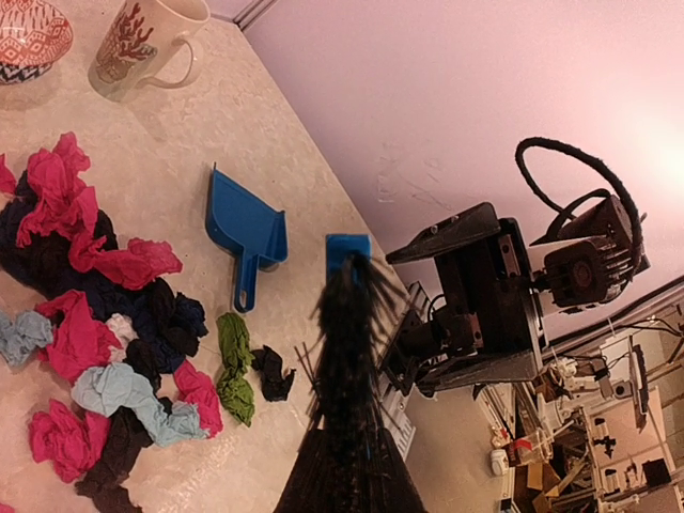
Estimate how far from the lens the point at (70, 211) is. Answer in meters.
The depth is 0.217 meters.
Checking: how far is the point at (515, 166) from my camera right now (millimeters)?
It's about 676 millimeters away.
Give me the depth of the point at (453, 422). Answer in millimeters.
Close to 663 millimeters.
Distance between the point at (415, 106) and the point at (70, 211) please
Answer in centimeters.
About 65.4 centimeters.
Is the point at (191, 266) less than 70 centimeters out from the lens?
Yes.
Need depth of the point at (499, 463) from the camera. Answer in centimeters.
Estimated at 70.8 centimeters.
